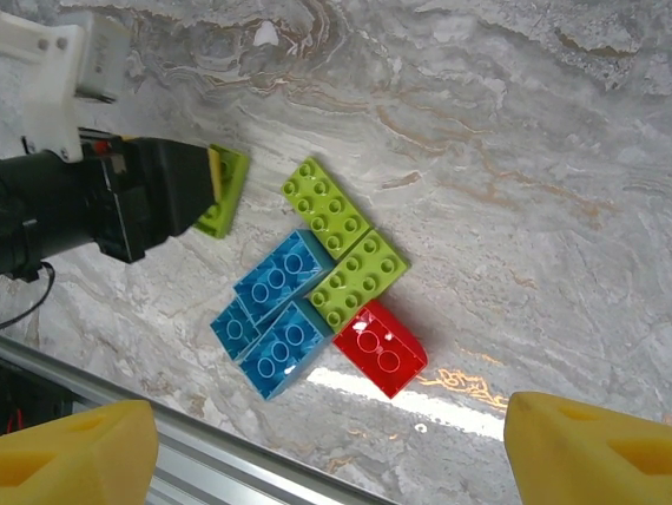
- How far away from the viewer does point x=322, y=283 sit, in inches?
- around 11.6 inches
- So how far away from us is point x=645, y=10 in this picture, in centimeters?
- around 22.4 centimeters
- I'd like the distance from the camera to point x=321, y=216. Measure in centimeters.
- around 29.3 centimeters
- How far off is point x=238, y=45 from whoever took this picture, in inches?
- around 13.1 inches
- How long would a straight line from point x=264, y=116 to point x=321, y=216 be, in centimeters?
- around 9.0 centimeters
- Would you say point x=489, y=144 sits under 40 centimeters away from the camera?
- yes
